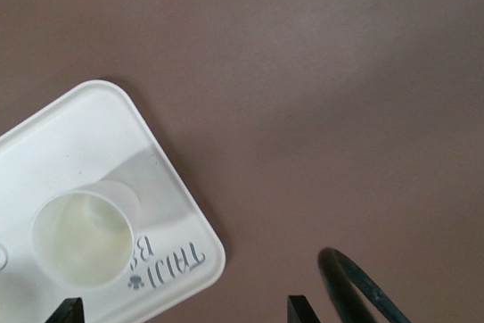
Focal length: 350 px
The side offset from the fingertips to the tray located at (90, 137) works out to 3.7 in left.
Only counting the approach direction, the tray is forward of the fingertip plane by 6.2 in.
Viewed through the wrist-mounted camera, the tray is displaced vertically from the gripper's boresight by 3.0 in up.
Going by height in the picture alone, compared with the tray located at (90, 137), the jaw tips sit lower.
